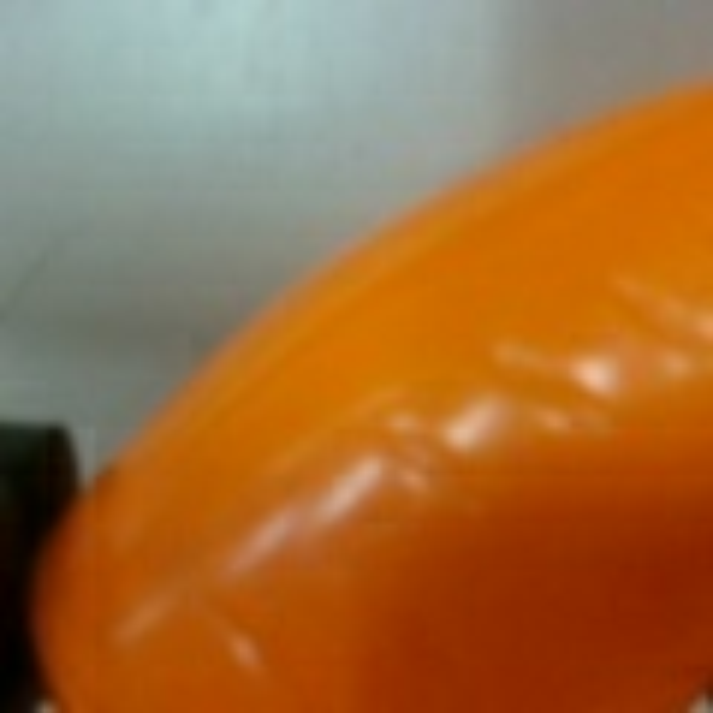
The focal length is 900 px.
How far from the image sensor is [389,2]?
0.239 feet

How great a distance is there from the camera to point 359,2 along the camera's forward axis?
0.240 ft

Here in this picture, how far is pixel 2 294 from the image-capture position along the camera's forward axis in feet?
0.256

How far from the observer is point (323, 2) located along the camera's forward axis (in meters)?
0.073

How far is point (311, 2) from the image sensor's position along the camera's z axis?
0.240 feet
